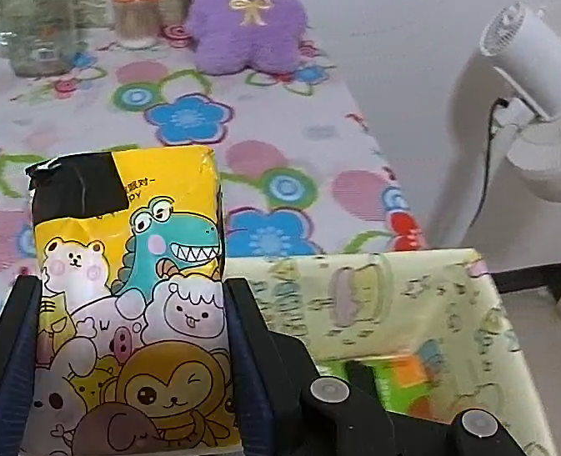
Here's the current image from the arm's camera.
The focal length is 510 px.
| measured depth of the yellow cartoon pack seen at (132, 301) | 10 centimeters. |
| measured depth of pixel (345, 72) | 74 centimeters. |
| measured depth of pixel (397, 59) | 75 centimeters. |
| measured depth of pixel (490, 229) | 110 centimeters. |
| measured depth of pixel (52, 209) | 11 centimeters. |
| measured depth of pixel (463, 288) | 25 centimeters. |
